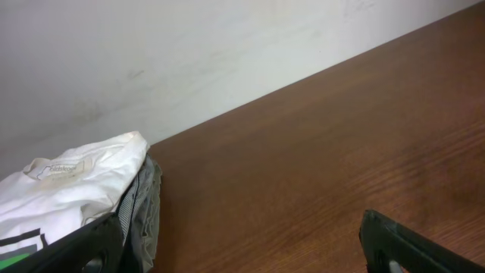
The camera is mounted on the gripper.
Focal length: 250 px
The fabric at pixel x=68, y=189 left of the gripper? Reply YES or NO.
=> YES.
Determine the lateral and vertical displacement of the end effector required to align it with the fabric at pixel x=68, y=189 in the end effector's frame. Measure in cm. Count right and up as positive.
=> -19.1, -9.6
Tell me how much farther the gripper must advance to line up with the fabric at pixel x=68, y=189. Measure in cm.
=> 14.2
